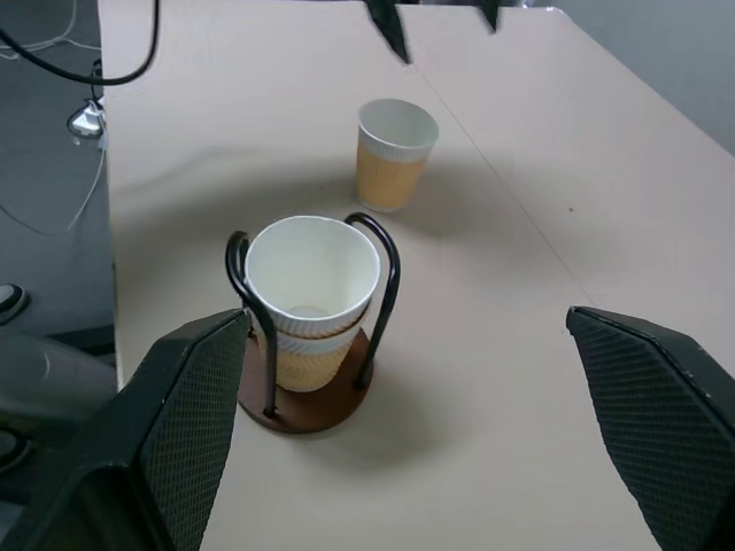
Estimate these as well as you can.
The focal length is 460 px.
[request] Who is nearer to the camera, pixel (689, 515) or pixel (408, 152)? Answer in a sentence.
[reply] Pixel (689, 515) is closer.
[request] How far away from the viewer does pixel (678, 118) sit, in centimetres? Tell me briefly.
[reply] Maybe 67.8 centimeters.
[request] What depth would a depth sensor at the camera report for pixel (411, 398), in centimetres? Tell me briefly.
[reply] 32.9 centimeters.
